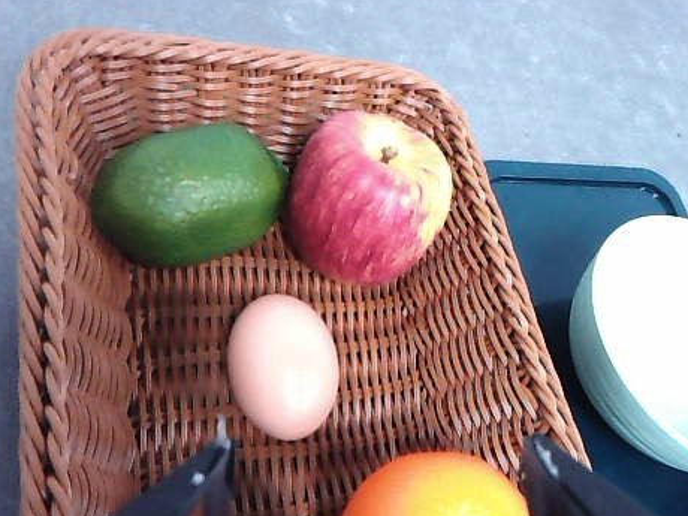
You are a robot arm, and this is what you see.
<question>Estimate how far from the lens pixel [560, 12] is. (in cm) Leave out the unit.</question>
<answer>53</answer>
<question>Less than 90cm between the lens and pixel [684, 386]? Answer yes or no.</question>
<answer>Yes.</answer>
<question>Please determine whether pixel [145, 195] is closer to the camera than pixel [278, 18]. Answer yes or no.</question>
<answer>Yes.</answer>
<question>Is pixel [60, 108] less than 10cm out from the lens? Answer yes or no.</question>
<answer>No.</answer>
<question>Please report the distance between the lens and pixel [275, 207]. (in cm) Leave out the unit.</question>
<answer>30</answer>
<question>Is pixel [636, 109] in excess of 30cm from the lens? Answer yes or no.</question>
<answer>Yes.</answer>
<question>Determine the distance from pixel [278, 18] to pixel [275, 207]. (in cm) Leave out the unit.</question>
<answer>18</answer>
